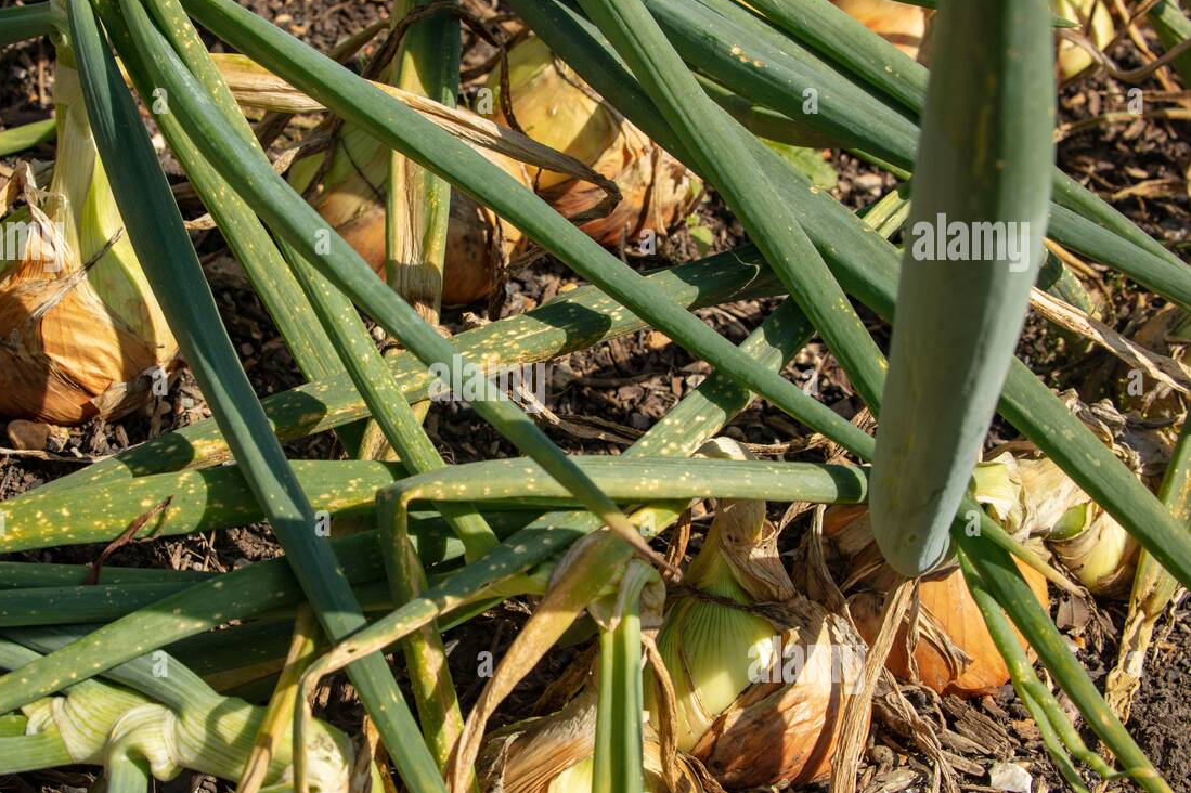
What is the distance between the onion near (63, 296) and the green stalk near (477, 348), measured point to point (cm)? It comes to 15.8 cm.
Work out how far the green stalk near (477, 348) is from the camera's viewpoint. Measure in cm. Looks like 59.3 cm.
Give the depth of the onion near (63, 296) relative to the camera. Measure in cm. The onion near (63, 296) sits about 65.3 cm away.
